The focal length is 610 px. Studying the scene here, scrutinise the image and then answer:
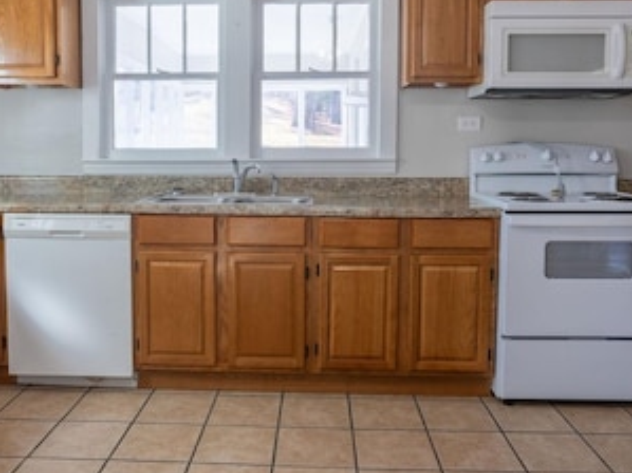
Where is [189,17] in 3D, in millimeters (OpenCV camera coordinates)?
(-707, -1216, 3258)

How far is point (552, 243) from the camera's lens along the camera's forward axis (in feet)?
9.01

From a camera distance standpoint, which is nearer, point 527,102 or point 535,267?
point 535,267

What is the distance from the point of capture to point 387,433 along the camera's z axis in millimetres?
2536

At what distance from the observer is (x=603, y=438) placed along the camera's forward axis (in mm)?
2545

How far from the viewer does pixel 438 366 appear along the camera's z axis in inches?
113

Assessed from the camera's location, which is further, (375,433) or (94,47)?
(94,47)

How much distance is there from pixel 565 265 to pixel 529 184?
61cm

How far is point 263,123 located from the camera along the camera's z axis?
131 inches

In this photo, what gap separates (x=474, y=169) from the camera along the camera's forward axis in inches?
127

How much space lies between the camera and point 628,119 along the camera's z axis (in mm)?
3298

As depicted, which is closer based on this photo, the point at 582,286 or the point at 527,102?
the point at 582,286

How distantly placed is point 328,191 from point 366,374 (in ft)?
3.22

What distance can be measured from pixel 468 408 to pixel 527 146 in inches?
53.5

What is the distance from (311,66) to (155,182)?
1.07 meters

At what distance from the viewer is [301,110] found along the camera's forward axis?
334 centimetres

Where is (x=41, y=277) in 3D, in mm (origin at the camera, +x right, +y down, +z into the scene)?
(-1286, 185, 2814)

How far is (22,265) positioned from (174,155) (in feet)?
3.18

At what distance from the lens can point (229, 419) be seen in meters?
2.64

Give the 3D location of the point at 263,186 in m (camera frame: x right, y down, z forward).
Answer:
(-0.29, -0.28, 3.30)

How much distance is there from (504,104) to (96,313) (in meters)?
2.34
